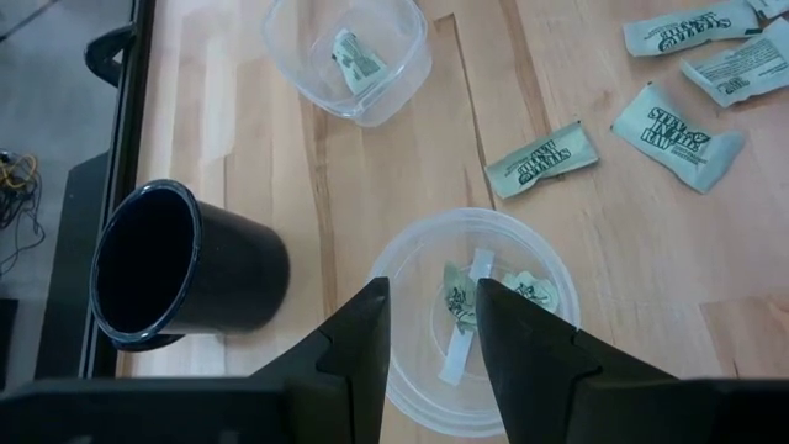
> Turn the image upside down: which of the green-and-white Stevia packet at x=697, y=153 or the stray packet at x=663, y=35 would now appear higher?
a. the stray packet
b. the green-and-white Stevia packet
b
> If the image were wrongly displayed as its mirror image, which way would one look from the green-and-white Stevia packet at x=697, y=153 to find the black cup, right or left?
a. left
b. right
b
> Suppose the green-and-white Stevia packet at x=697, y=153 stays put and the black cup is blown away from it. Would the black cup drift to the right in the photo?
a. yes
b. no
b
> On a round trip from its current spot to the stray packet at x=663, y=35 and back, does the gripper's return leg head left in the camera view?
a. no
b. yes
b
